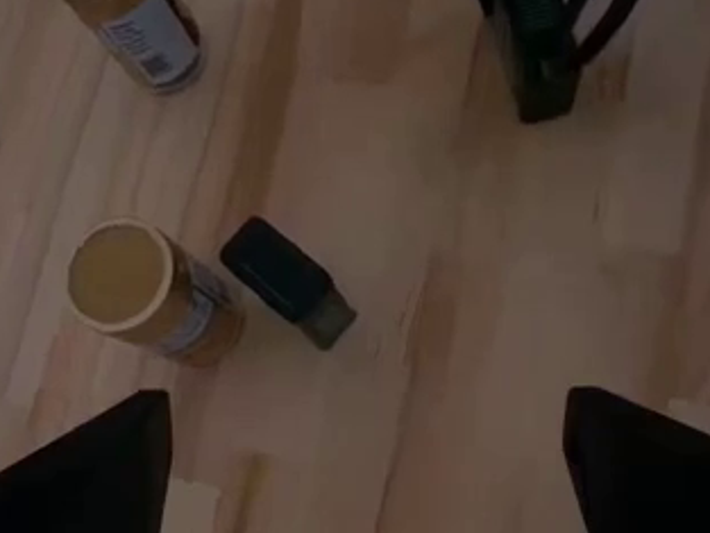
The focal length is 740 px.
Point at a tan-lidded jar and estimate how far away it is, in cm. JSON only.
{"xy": [148, 295], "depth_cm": 35.2}
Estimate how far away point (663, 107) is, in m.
0.428
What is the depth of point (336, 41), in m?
0.488
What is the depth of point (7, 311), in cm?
49.7
